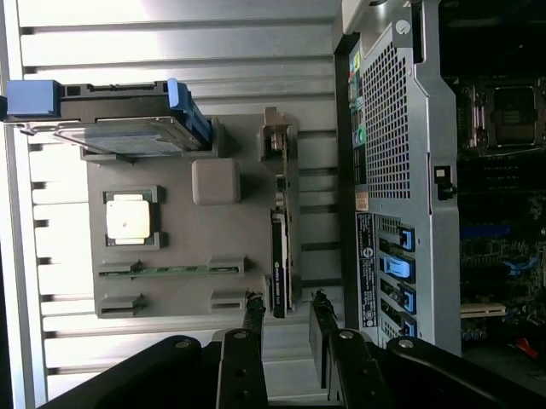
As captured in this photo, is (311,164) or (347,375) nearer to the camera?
(347,375)

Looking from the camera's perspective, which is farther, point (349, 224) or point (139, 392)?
point (349, 224)

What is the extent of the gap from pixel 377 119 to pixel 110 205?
262mm

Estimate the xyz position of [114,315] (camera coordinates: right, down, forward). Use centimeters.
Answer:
(-15.6, 10.6, 33.0)

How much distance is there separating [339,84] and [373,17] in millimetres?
78

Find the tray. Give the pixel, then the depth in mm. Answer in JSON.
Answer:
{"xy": [224, 243], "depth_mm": 352}

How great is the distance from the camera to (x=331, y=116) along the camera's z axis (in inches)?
14.02

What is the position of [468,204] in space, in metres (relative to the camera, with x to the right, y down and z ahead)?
(0.202, -0.004, 0.343)

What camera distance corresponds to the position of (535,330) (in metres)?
0.34

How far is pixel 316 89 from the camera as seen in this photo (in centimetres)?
35.5

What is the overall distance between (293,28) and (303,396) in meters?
0.40

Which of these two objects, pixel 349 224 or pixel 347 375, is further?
pixel 349 224

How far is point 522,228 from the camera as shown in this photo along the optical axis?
0.35m

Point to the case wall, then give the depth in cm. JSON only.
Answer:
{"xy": [393, 128], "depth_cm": 23.7}

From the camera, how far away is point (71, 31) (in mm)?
349

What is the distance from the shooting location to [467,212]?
0.34m

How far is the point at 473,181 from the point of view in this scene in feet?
1.12

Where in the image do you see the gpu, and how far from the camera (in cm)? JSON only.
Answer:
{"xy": [280, 255], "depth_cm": 27.8}

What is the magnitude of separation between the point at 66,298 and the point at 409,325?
1.118 feet

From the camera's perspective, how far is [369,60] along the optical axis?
10.96 inches
